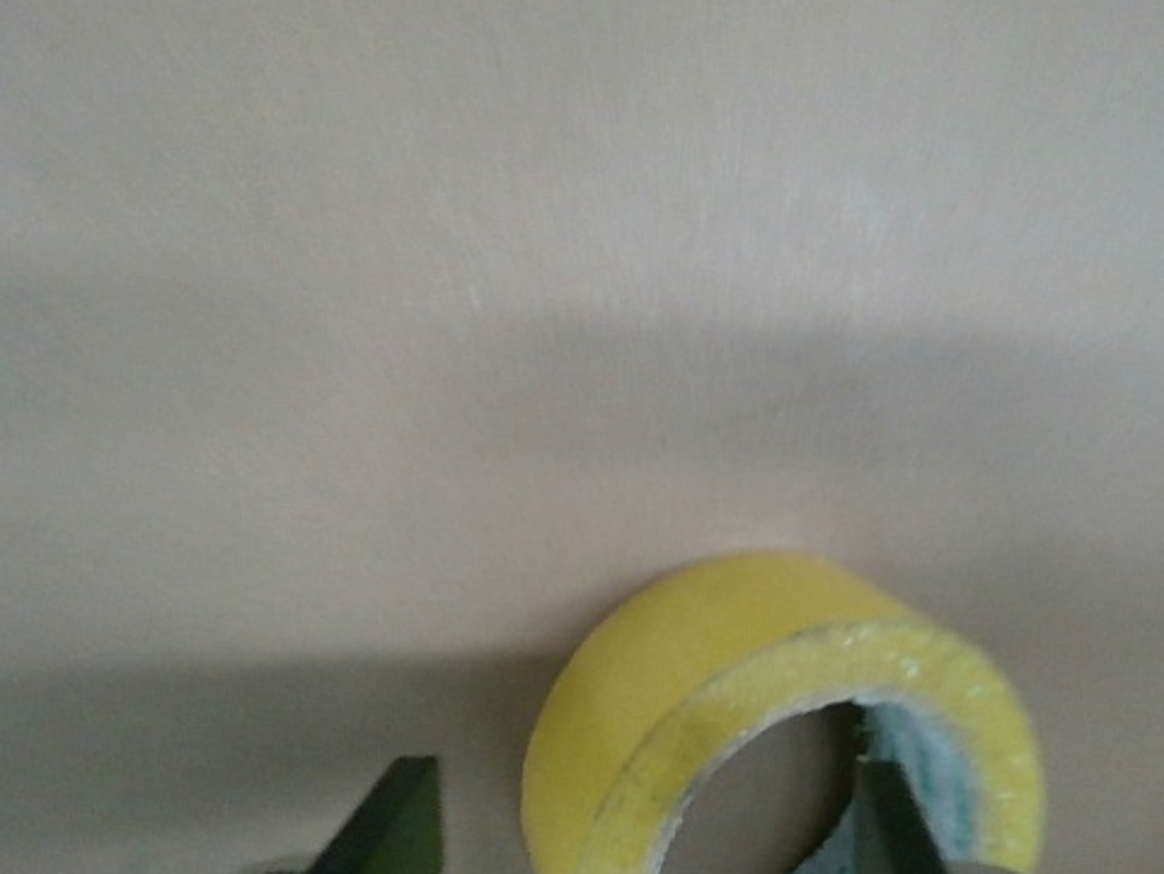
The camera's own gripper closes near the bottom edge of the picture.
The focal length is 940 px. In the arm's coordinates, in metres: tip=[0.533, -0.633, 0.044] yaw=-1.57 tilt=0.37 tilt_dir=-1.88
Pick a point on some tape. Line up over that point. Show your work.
Tape: pixel (736, 645)
Spot straight below the gripper: (644, 832)
Error right in the picture ≈ 0.019 m
Error up in the picture ≈ 0.031 m
Picture right, in the arm's axes = (cos(yaw), sin(yaw)) = (cos(-1.57), sin(-1.57)) = (0.001, -1.000)
Picture up, in the arm's axes = (-sin(yaw), cos(yaw)) = (1.000, 0.001)
Move = error right × picture right + error up × picture up = 0.019 × (0.001, -1.000) + 0.031 × (1.000, 0.001) = (0.031, -0.019) m
New position = tip + move = (0.533, -0.633) + (0.031, -0.019) = (0.564, -0.652) m
Length of the move = √(0.031² + (-0.019)²) = 0.036 m
Lined up before moving (within 0.02 m)? 0.036 ≥ 0.02, so no
